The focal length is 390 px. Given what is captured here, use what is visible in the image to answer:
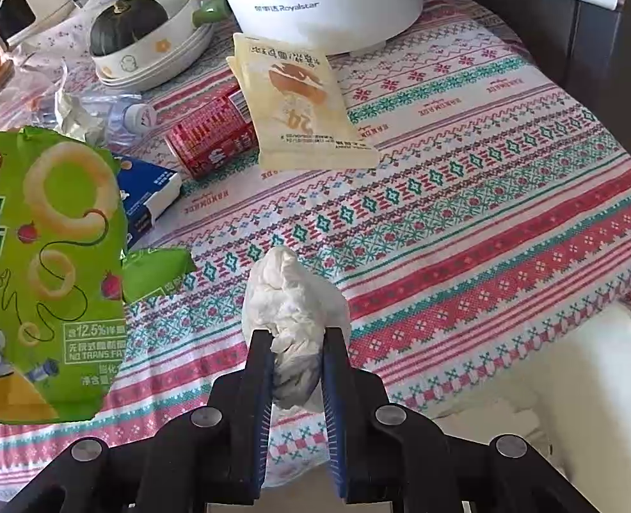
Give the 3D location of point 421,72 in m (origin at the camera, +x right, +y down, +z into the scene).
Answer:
(0.102, -0.174, 0.337)

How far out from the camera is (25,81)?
42.8cm

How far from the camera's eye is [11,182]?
0.180 meters

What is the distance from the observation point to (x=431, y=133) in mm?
297

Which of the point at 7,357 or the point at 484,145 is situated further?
the point at 484,145

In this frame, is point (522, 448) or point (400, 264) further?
point (400, 264)

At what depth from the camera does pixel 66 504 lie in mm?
47

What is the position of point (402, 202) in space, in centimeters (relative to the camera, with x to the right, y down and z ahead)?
(6.1, -3.8, 27.3)

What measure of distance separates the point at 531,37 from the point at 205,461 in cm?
61.7

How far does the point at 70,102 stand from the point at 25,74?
25.9 centimetres

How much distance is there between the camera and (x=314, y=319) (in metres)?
0.118

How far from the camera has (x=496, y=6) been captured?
0.490 metres

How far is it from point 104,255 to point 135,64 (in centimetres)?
28.9

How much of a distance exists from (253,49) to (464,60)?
20.3cm

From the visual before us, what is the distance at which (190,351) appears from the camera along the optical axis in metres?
0.255

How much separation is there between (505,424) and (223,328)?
0.383 metres

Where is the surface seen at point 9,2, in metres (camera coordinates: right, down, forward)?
(-0.520, -0.430, 0.413)

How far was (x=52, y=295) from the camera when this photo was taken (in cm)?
18.6

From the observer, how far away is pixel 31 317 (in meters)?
0.176

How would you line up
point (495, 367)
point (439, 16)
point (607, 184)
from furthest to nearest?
point (439, 16) > point (607, 184) > point (495, 367)

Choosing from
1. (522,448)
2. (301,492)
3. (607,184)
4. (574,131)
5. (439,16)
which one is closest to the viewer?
(522,448)

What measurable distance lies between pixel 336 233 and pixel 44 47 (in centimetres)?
61.8

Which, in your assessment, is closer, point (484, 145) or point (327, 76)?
point (484, 145)
